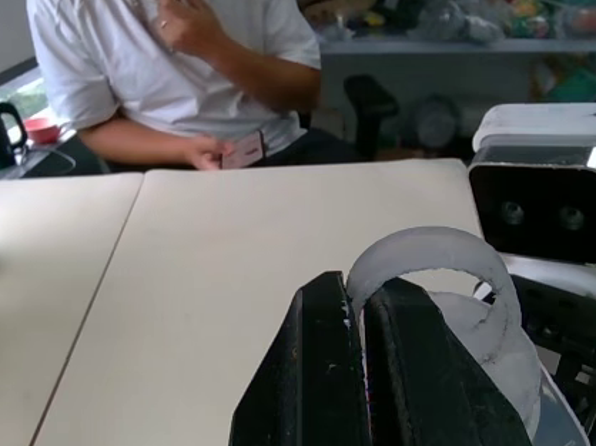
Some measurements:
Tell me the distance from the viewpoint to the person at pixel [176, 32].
0.891m
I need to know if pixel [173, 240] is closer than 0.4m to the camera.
no
